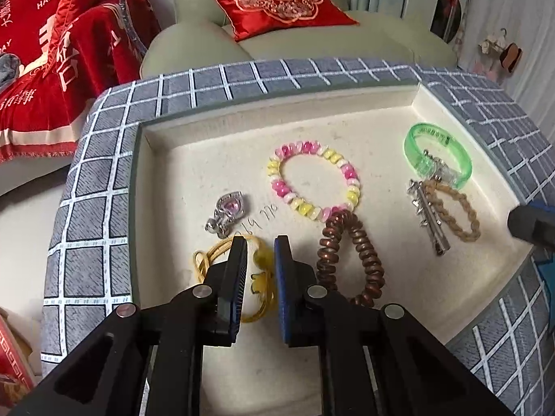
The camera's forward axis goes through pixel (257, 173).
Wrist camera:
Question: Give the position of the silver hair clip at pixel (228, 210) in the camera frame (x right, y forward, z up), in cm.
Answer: (-2.1, 15.7, -2.0)

